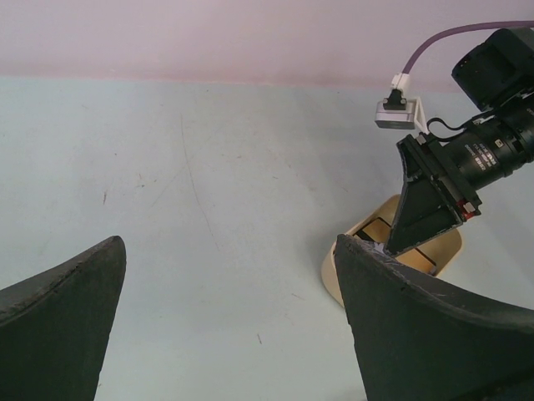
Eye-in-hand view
required lateral move for the beige oval tray at (441, 248):
right
the beige oval tray at (441, 248) along-axis distance ahead of gripper:
155 mm
